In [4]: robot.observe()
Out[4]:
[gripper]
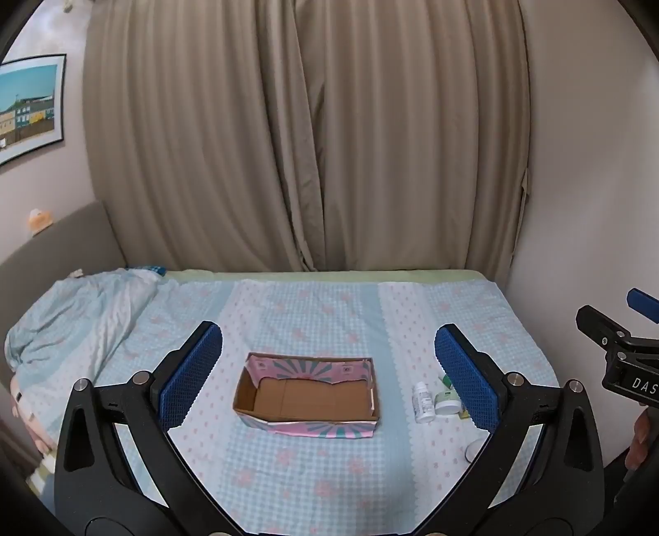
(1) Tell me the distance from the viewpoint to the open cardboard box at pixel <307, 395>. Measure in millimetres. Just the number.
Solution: 575
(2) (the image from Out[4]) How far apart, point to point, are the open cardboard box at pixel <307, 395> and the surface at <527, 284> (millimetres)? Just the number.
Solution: 986
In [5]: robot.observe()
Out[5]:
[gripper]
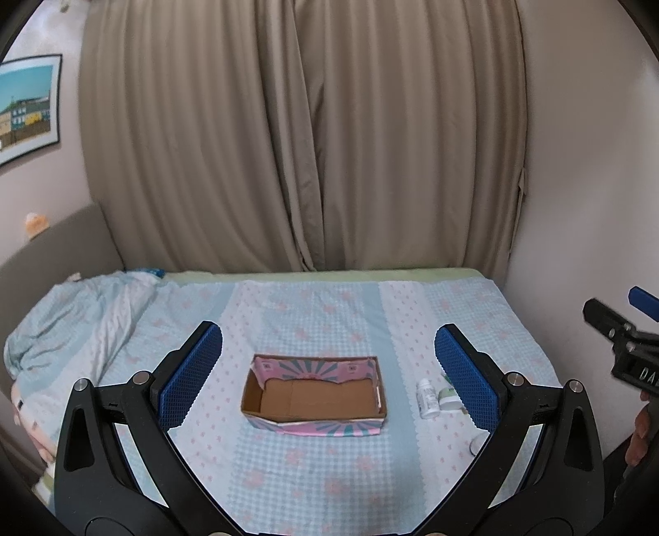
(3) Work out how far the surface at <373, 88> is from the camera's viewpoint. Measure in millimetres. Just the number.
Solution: 754
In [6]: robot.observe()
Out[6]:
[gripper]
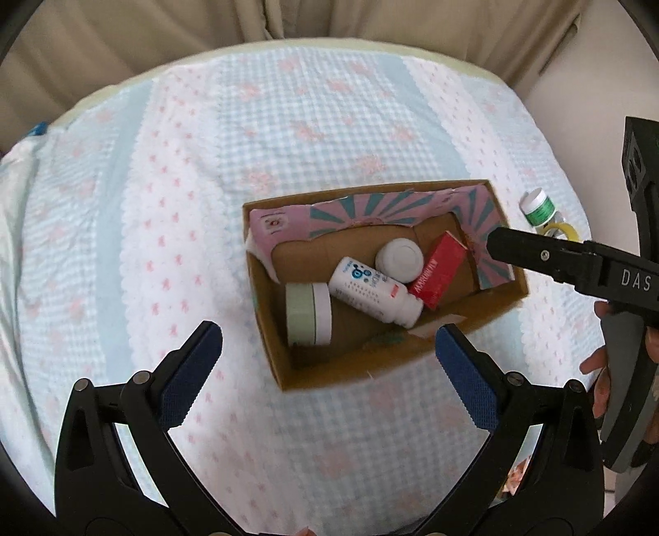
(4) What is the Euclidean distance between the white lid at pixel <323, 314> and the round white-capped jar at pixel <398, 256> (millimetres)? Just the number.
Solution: 117
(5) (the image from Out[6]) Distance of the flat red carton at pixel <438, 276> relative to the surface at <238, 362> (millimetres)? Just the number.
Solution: 267
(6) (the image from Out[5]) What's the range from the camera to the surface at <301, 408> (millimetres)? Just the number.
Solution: 546
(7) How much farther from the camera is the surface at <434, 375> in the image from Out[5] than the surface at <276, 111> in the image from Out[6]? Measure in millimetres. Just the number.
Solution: 268
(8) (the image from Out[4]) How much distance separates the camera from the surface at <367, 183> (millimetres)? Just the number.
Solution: 938
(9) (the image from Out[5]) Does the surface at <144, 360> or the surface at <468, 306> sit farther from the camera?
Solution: surface at <468, 306>
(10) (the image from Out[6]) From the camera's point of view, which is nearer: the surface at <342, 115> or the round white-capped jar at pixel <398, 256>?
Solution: round white-capped jar at pixel <398, 256>
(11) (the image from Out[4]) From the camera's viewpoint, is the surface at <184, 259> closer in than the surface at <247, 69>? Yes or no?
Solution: No
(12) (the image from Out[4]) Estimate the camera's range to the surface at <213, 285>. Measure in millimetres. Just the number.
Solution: 987
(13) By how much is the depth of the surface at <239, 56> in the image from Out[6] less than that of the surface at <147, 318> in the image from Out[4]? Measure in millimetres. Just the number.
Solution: 396
